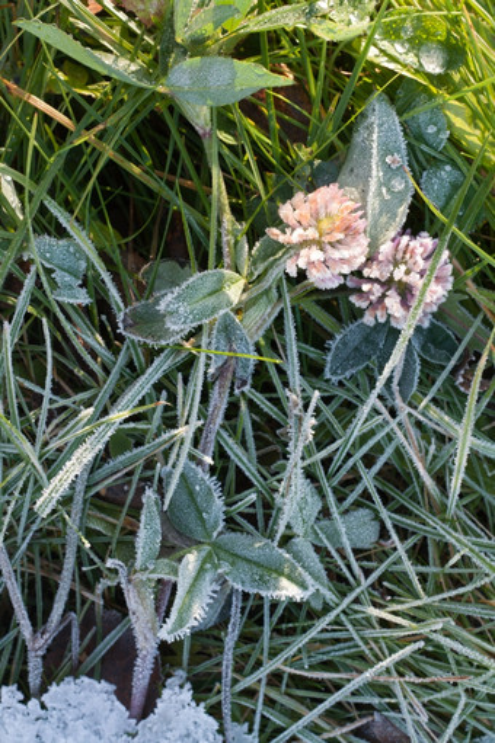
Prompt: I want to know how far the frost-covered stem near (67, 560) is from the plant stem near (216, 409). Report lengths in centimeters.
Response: Around 5.5 cm.

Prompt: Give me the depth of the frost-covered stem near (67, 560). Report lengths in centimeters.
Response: Around 32.5 cm.

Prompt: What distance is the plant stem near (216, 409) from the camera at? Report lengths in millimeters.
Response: Around 324 mm.

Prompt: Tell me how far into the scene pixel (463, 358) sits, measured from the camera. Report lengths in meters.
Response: Around 0.343 m.

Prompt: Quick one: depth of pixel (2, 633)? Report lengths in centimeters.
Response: Around 34.4 cm.

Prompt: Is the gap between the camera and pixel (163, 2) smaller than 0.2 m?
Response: No.

